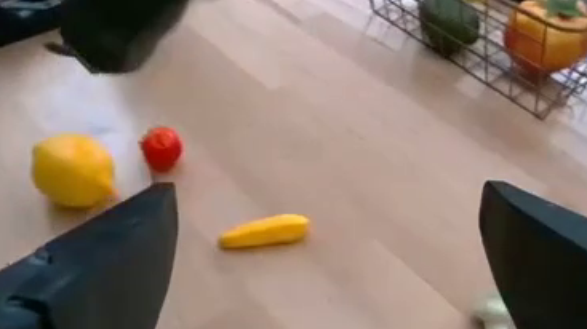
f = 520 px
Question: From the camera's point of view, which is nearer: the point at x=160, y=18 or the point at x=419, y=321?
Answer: the point at x=160, y=18

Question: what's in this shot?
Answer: A wrist-camera view of a light wooden surface with what look like toy fruit and vegetables scattered on it, a wire basket holding more at the top right, and dark gripper fingers at the edges.

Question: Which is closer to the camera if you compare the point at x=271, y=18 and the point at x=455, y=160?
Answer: the point at x=455, y=160

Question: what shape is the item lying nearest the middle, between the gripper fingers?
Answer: It's long and thin, tapering towards one end.

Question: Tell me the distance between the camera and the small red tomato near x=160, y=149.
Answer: 42.5 cm

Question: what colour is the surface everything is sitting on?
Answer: It's a light tan wood colour.

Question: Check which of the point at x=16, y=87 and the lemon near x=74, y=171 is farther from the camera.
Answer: the point at x=16, y=87

